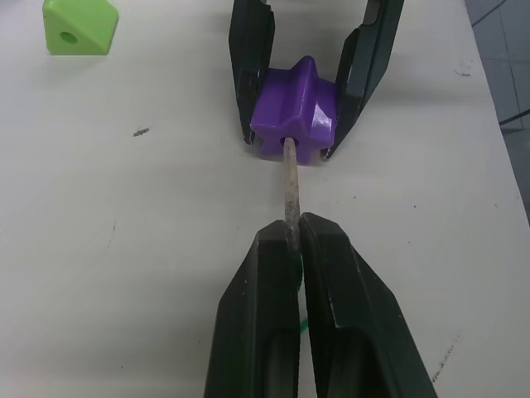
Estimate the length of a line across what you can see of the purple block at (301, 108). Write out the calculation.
True size ≈ 3.1 cm
Endpoints: (258, 99), (335, 116)
Size in pixels = √((335 - 258)² + (116 - 99)²) = 79 px
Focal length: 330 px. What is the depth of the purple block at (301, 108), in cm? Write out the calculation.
Depth = focal length × true size / size in pixels = 330 × 3.1 / 79 = 12.9 cm
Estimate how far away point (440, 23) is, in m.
0.172
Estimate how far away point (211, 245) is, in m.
0.132
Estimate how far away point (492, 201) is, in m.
0.136
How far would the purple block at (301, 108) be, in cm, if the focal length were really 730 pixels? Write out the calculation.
Depth = focal length × true size / size in pixels = 730 × 3.1 / 79 = 28.6 cm
